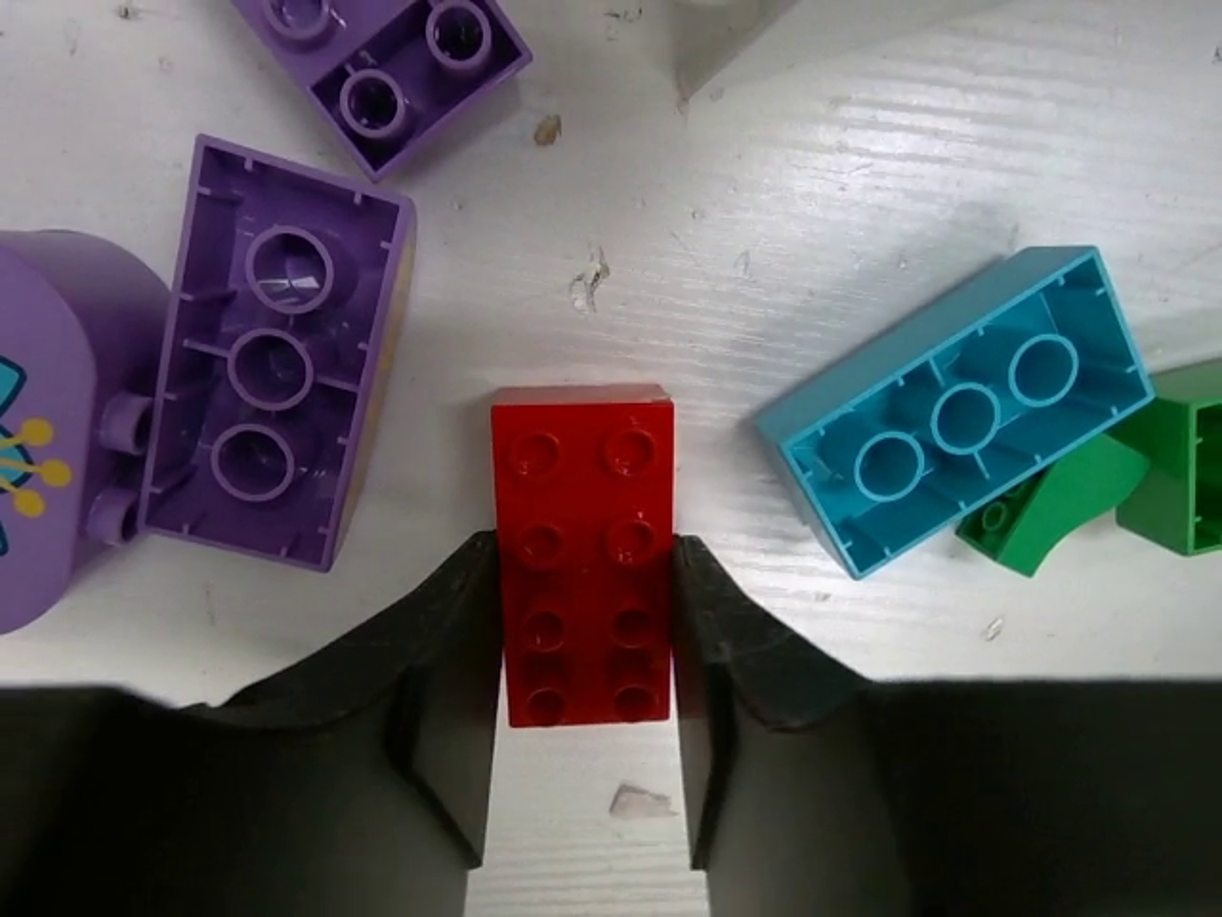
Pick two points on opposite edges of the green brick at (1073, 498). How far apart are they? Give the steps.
True span ≈ 3.5 cm
Opposite edges: (986, 554), (1142, 455)
Apparent span = √((1142 - 986)² + (554 - 455)²) = 185 px
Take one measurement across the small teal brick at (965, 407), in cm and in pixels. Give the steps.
True span ≈ 3.6 cm
Opposite edges: (910, 318), (1013, 485)
Apparent span = √((1013 - 910)² + (485 - 318)²) = 196 px
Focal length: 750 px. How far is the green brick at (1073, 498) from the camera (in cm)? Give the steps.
Distance = focal length · true span / apparent span = 750 · 3.5 / 185 = 14.2 cm
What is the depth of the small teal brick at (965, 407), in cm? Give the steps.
Distance = focal length · true span / apparent span = 750 · 3.6 / 196 = 13.8 cm
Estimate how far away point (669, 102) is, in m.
0.13
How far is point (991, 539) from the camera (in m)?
0.15
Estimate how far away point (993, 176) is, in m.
0.14
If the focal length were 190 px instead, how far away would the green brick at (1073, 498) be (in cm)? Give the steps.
Distance = focal length · true span / apparent span = 190 · 3.5 / 185 = 3.6 cm
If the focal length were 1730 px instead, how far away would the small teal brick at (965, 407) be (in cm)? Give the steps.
Distance = focal length · true span / apparent span = 1730 · 3.6 / 196 = 31.8 cm
